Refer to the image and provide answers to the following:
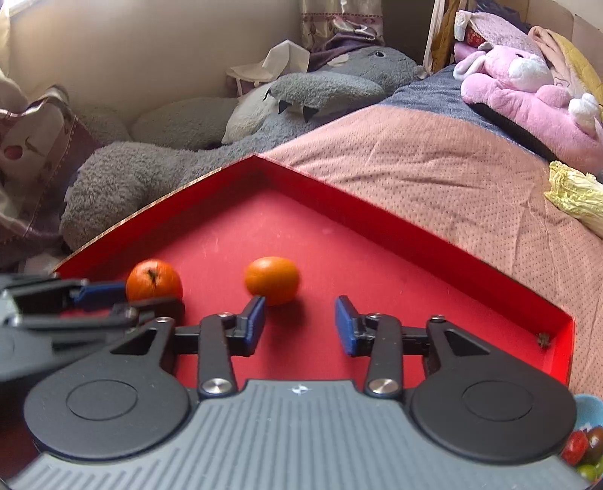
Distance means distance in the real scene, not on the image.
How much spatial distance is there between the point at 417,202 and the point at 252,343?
0.23 metres

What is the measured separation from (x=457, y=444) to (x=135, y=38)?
1132mm

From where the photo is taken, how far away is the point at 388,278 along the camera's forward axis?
8.22 inches

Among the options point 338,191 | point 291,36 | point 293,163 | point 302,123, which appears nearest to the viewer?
point 338,191

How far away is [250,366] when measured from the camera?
16.3 cm

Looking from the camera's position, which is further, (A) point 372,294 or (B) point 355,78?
(B) point 355,78

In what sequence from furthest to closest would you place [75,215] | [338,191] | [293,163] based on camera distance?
[75,215] > [293,163] > [338,191]

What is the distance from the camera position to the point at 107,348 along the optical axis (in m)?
0.06

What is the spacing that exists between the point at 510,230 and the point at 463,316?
0.16 metres

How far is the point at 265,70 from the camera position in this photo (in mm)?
924

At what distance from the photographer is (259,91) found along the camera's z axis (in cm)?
81.1

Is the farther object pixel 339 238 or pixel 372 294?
pixel 339 238

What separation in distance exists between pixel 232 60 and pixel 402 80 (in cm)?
72.1

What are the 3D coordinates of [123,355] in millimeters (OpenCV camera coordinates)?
(-48, 32, 61)

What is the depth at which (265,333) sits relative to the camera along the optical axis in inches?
7.06

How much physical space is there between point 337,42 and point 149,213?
4.056ft

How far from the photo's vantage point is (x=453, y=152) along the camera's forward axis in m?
0.33

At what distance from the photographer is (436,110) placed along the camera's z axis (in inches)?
18.09

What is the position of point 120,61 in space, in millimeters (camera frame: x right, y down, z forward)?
(-618, -600, 673)

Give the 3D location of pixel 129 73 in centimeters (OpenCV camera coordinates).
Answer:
(-59.9, -57.0, 72.4)

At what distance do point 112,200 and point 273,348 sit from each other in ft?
1.67

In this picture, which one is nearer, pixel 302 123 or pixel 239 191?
pixel 239 191

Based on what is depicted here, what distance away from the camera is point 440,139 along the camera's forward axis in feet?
1.15
